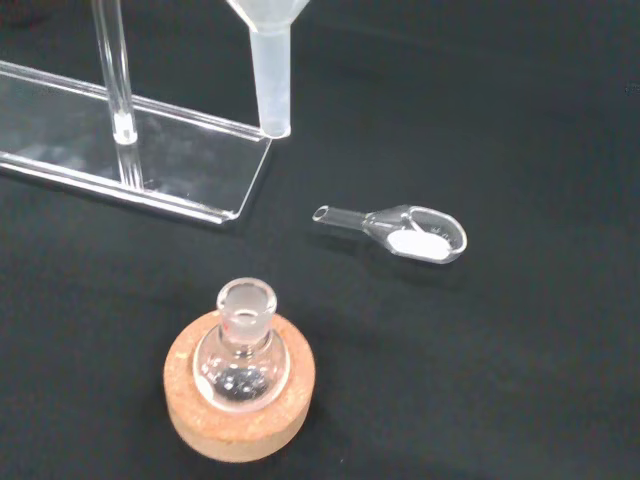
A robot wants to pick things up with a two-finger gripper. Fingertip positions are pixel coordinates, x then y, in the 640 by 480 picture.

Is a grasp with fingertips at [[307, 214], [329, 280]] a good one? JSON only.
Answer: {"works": false, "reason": "slips"}

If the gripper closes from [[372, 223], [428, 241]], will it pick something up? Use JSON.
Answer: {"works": false, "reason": "too_narrow"}

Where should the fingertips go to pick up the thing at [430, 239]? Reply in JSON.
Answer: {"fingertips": [[382, 203], [410, 266]]}

